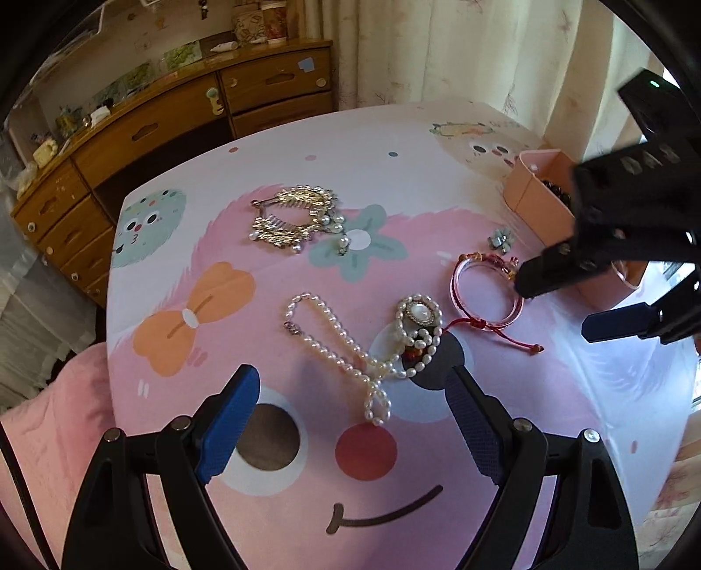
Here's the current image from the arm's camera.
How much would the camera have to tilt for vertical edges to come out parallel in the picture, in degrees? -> 59°
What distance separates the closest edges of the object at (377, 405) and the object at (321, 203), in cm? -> 5.2 centimeters
